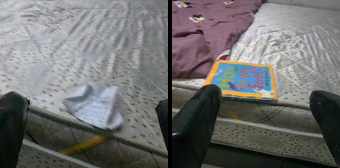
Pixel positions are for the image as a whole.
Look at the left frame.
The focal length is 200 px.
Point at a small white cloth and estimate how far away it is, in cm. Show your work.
Location: (94, 104)
Edge pixels: (64, 99), (124, 110)
Apparent size = √((124 − 64)² + (110 − 99)²) = 61 px
Physical size ≈ 11.9 cm
Depth = focal length × physical size ÷ apparent size = 200 × 11.9 ÷ 61 = 39.0 cm
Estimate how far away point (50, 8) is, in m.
0.722
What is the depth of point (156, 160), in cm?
32.8
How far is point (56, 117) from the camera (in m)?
0.352
